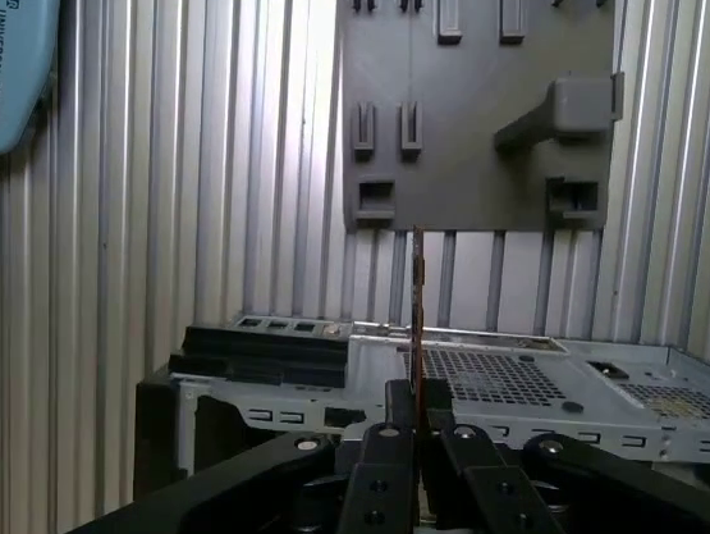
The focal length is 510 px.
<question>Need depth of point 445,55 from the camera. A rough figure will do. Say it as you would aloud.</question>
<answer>Thirty-seven centimetres</answer>
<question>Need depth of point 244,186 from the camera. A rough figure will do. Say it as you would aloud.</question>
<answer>Forty centimetres</answer>
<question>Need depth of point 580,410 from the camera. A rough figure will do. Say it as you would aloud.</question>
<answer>Twenty-five centimetres</answer>
